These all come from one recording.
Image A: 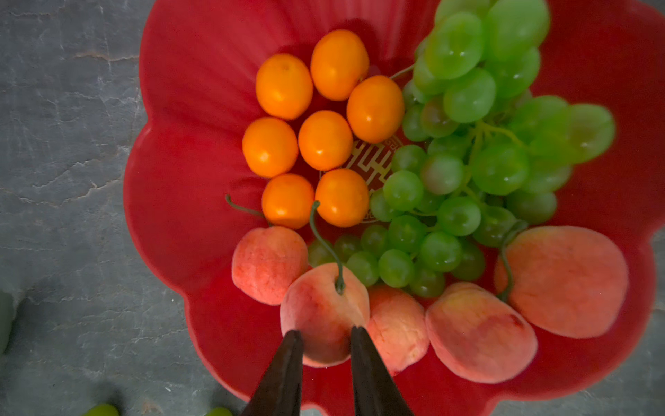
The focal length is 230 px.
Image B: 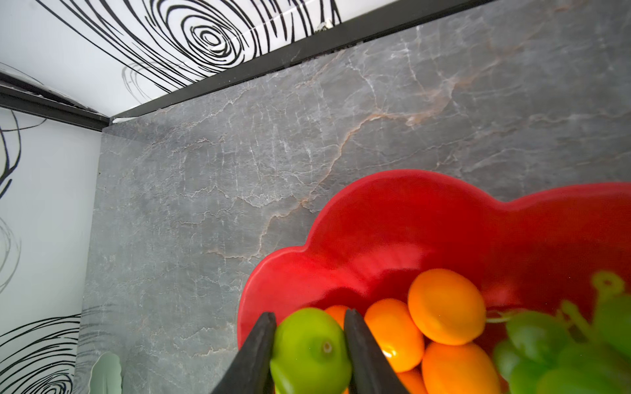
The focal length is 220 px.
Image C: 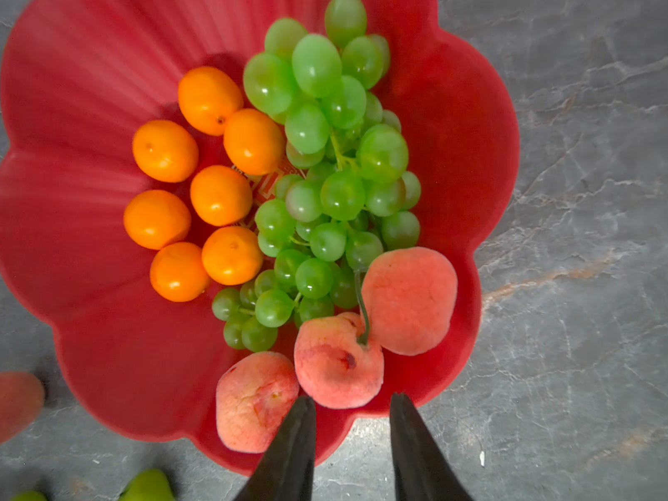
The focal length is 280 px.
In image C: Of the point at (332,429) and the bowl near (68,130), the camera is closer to the point at (332,429).
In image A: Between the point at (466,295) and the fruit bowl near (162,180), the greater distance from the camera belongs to the fruit bowl near (162,180).
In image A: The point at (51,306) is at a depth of 20.2 centimetres.
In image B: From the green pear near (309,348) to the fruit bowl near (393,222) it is 6.8 centimetres.
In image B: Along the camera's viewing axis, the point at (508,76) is 12.2 centimetres out.
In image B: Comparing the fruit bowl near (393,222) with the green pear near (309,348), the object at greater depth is the fruit bowl.
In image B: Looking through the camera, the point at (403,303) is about 12.1 centimetres away.
